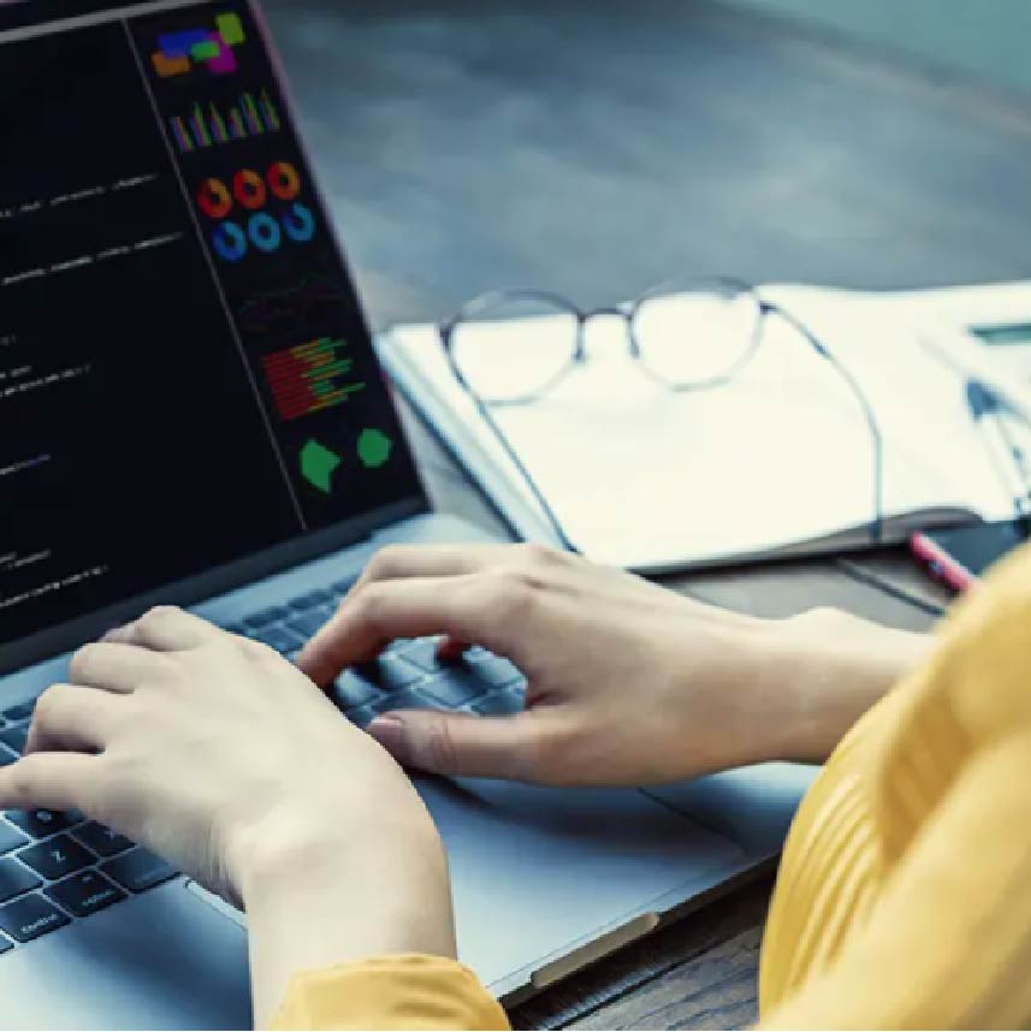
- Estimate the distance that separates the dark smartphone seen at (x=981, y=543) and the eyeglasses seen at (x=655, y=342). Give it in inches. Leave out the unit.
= 7.5
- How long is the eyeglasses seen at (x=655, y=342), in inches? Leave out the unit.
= 6.2
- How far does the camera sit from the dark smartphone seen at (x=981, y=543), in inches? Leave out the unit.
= 35.5
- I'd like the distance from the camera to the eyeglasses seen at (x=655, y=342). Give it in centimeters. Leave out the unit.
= 104.4
